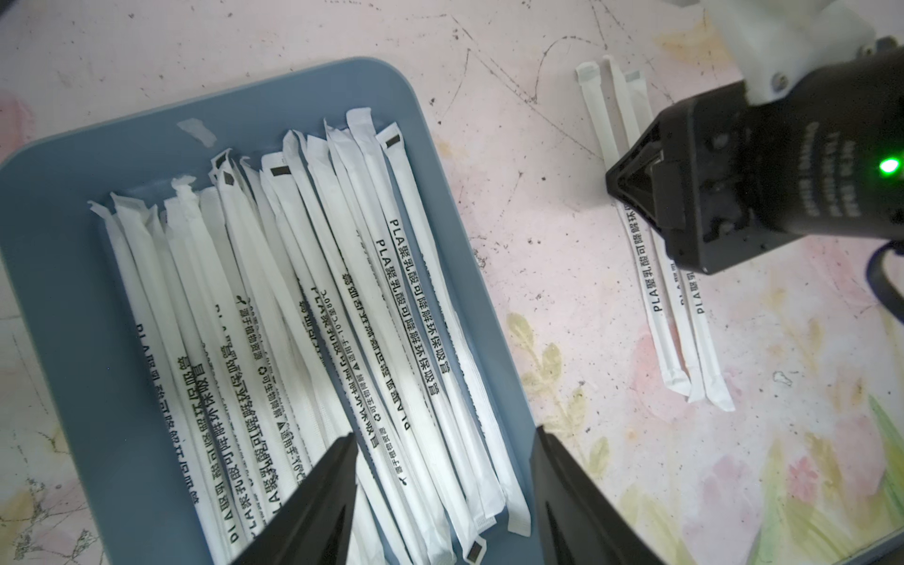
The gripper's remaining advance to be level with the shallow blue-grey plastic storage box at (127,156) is 10 cm.
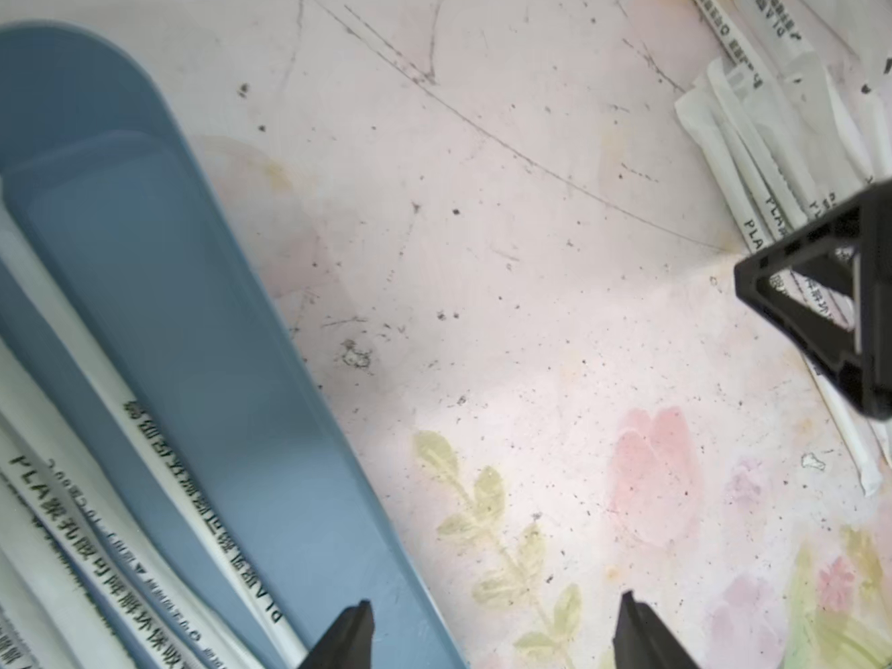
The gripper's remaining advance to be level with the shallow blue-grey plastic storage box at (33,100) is 9 cm.
